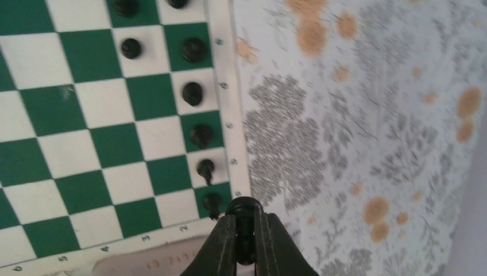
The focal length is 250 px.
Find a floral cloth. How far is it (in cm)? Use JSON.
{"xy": [362, 69], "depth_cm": 25.6}
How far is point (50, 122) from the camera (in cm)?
19.3
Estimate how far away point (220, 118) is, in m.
0.230
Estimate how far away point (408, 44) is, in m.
0.262
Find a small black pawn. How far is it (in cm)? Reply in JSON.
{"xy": [212, 200], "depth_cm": 25.1}
